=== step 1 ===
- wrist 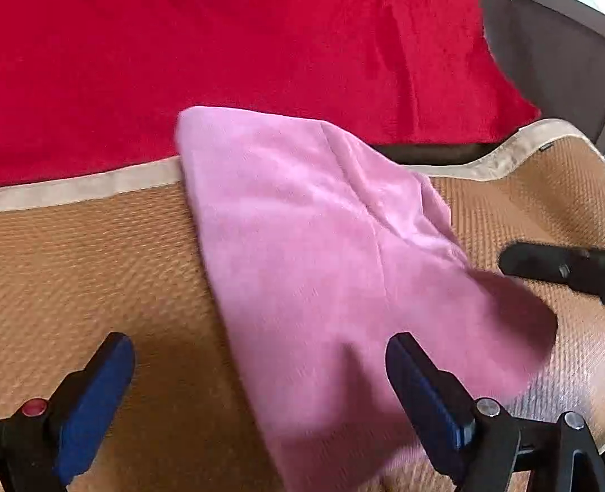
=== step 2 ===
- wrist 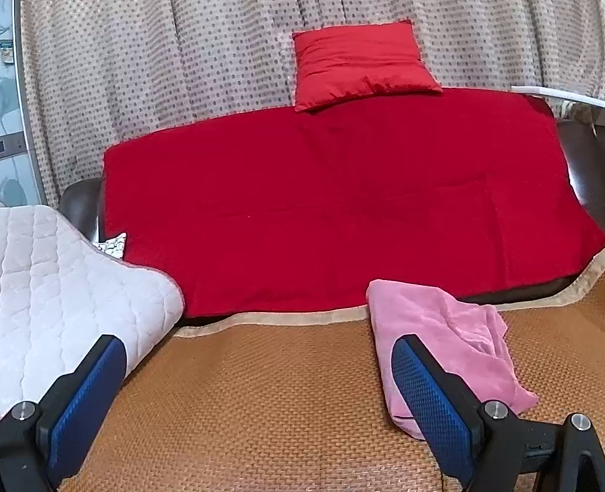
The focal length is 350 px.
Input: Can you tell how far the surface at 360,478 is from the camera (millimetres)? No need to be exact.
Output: I'd estimate 342 millimetres.
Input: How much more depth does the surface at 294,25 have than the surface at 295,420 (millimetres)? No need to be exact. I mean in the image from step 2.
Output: The gap is 521 millimetres.
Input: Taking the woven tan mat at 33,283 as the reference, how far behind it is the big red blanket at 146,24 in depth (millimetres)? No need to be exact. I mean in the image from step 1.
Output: Just about 120 millimetres.
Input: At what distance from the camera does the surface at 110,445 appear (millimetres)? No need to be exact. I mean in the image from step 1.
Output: 159 millimetres from the camera.
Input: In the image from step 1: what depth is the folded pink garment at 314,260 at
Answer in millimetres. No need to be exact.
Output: I'd say 185 millimetres.
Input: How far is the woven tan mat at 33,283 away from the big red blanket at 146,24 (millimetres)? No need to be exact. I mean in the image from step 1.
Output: Around 341 millimetres.
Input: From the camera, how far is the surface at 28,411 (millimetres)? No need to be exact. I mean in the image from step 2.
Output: The camera is 59 millimetres from the surface at 28,411.
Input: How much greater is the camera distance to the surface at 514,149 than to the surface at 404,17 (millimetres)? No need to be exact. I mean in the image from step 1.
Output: About 83 millimetres further away.
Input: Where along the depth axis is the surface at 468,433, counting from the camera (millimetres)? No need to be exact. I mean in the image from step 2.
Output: It's 68 millimetres away.
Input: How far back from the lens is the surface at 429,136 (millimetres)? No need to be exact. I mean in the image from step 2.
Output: I'd estimate 766 millimetres.
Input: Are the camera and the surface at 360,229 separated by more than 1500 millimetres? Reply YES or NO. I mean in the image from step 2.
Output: NO
